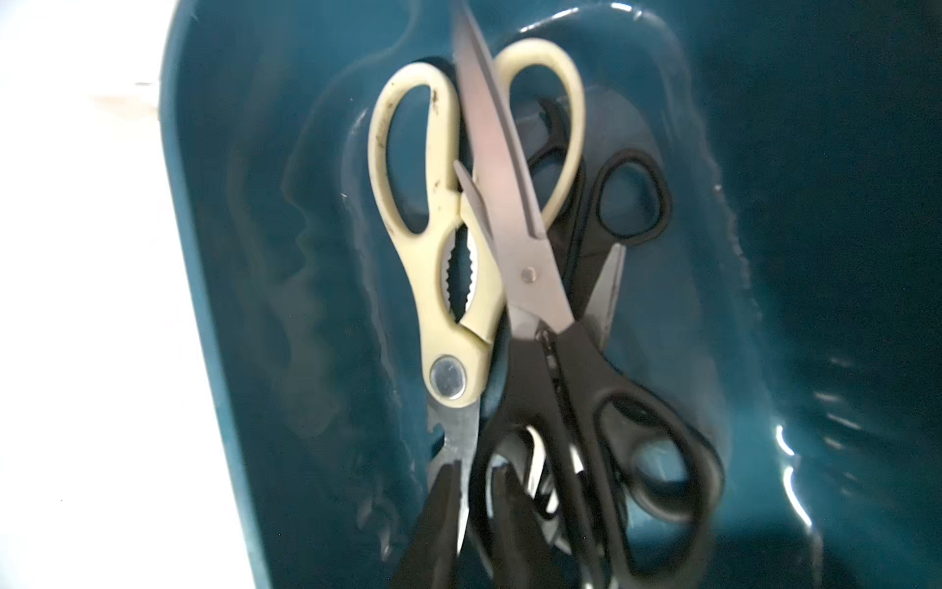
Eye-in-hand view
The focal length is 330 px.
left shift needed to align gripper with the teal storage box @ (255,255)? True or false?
true
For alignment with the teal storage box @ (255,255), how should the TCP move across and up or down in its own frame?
0.065 meters to the left, 0.053 meters up
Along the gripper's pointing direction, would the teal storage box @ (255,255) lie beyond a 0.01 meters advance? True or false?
true
